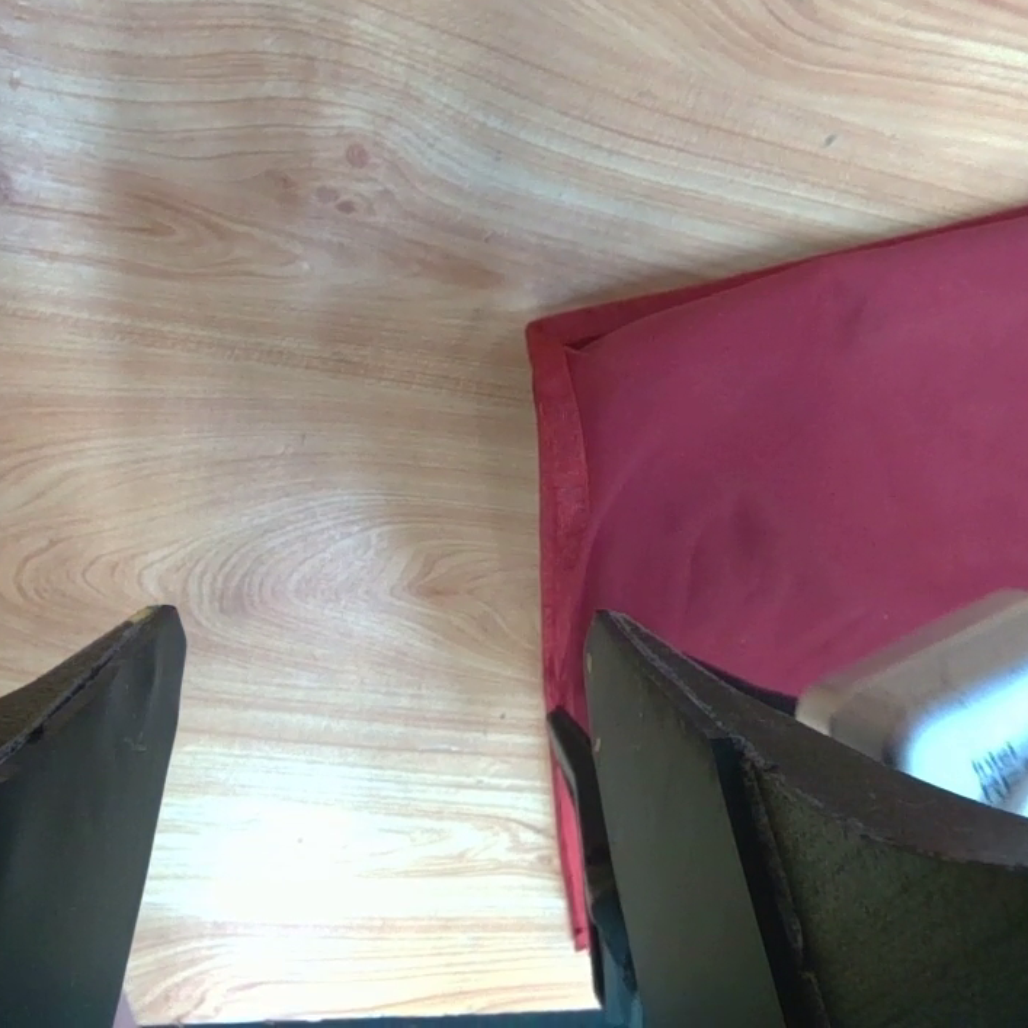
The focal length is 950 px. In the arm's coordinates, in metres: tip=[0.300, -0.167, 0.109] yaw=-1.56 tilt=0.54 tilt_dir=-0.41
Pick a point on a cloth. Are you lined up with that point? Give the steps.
Cloth: pixel (902, 426)
Spot straight below the gripper: (292, 442)
Offset right in the picture: about 0.185 m
Offset up in the picture: about -0.008 m
Picture right, in the arm's axes = (cos(yaw), sin(yaw)) = (cos(-1.56), sin(-1.56)) = (0.011, -1.000)
Picture up, in the arm's axes = (-sin(yaw), cos(yaw)) = (1.000, 0.011)
Move = offset right * picture right + offset up * picture up = 0.185 * (0.011, -1.000) + (-0.008) * (1.000, 0.011) = (-0.006, -0.185) m
New position = tip + move = (0.300, -0.167) + (-0.006, -0.185) = (0.294, -0.352) m
Distance to move = sqrt((-0.006)^2 + (-0.185)^2) = 0.185 m
Lined up (within 0.02 m)? 0.185 >= 0.02, so no
